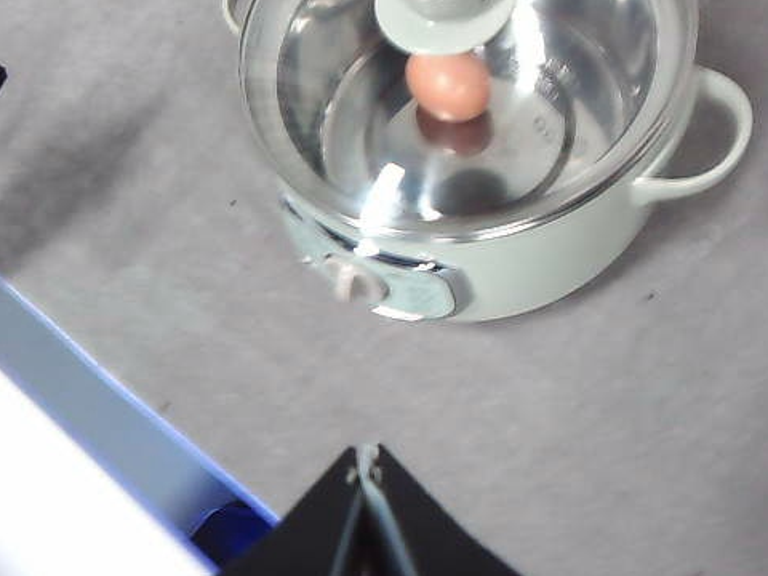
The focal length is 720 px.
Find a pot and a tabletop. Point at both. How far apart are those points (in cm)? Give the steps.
Pot: at (514, 280), depth ≈ 39.1 cm
Tabletop: at (674, 424), depth ≈ 43.3 cm
Offset across the image ≈ 13.4 cm
Depth offset = 43.3 − 39.1 = 4.2 cm
Straight-line distance = √(offset across the image² + depth offset²) = √(13.4² + 4.2²) = 14.0 cm
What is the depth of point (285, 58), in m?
0.433
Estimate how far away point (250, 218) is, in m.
0.534
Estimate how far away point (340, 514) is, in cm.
10.1
